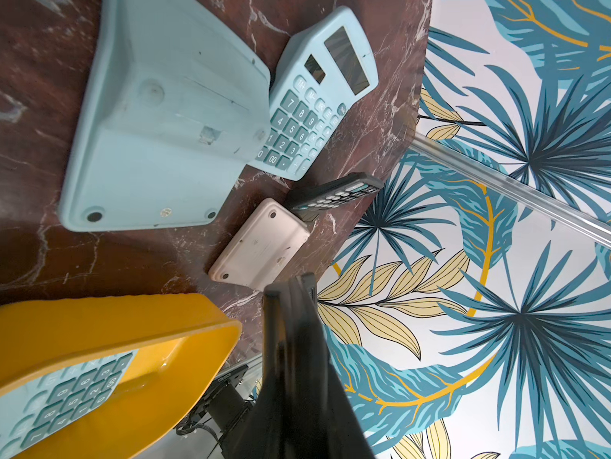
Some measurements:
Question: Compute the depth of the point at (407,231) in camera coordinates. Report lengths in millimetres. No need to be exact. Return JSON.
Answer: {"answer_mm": 783}

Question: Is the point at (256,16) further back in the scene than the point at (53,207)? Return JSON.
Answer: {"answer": true}

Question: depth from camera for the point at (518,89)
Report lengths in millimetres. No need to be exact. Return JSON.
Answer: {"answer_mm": 475}

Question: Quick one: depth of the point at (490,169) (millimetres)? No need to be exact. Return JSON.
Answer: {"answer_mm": 723}

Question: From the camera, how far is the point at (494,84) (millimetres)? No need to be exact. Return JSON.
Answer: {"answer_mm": 496}

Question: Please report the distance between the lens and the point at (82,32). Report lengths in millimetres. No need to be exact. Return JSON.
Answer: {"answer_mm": 123}

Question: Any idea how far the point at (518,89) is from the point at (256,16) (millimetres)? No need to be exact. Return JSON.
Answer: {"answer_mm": 520}

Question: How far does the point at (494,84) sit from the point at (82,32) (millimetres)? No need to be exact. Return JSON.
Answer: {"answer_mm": 622}

